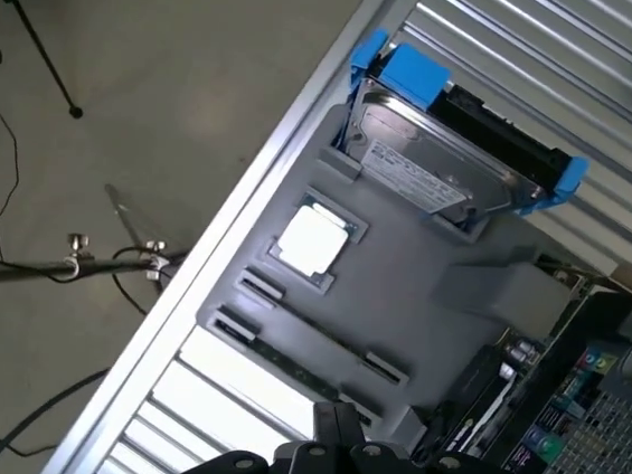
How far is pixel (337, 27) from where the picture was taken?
1.3 metres.
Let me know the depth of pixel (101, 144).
1.2 metres.
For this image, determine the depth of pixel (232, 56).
1.3 metres.
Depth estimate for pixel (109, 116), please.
1.2 metres.
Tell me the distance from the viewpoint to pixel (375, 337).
0.3 metres.
